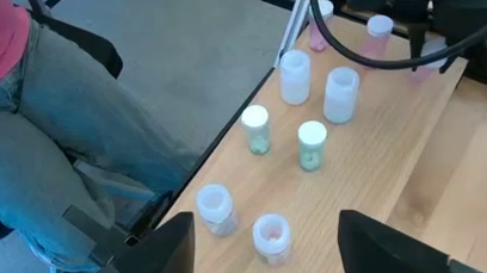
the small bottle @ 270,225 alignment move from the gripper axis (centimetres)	right 1.5, down 11.2
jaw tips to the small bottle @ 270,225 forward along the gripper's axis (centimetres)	19.7
